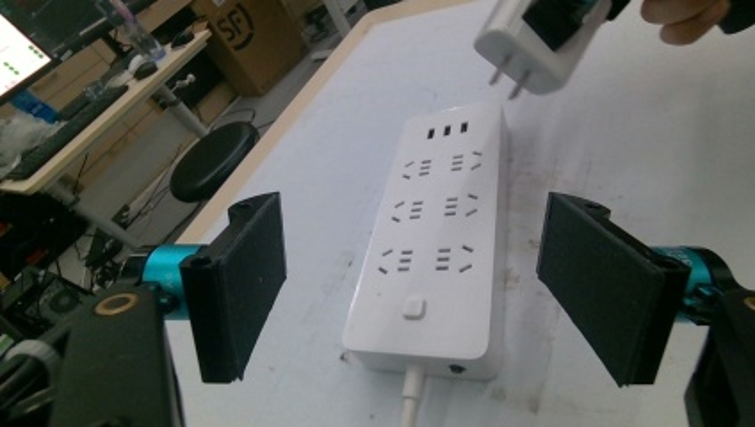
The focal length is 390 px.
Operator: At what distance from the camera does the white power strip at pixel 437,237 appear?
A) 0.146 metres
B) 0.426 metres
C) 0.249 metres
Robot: C) 0.249 metres
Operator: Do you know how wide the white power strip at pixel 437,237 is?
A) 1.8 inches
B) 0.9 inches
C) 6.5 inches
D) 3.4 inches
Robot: D) 3.4 inches
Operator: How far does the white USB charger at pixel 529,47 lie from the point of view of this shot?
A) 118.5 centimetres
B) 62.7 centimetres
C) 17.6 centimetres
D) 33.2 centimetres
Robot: C) 17.6 centimetres
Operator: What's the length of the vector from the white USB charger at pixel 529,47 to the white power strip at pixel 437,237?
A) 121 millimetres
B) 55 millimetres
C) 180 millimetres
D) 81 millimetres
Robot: A) 121 millimetres
